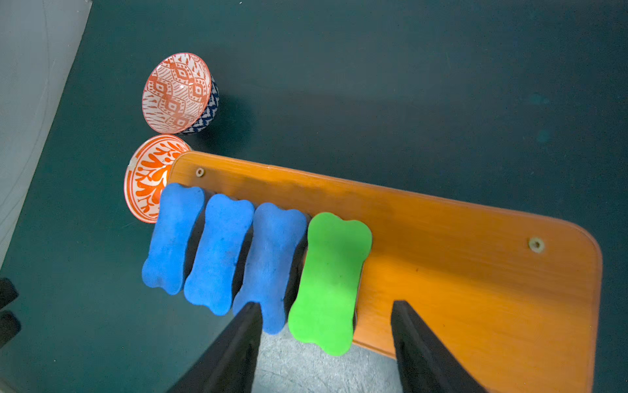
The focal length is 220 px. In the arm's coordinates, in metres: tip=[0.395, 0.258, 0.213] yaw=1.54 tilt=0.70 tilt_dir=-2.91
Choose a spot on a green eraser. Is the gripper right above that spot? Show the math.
Green eraser: pixel (329, 282)
Going straight down, the gripper lands at: (339, 299)
Offset right in the image ≈ -0.005 m
Offset up in the image ≈ 0.009 m
Image right, in the arm's axes = (cos(yaw), sin(yaw)) = (cos(1.54), sin(1.54)) = (0.031, 1.000)
Image up, in the arm's axes = (-sin(yaw), cos(yaw)) = (-1.000, 0.031)
Move = offset right · image right + offset up · image up = -0.005 · (0.031, 1.000) + 0.009 · (-1.000, 0.031) = (-0.009, -0.005) m
New position = tip + move = (0.395, 0.258) + (-0.009, -0.005) = (0.386, 0.253) m
Length of the move = √((-0.009)² + (-0.005)²) = 0.010 m
Lined up (within 0.02 m)? 0.010 < 0.02, so yes
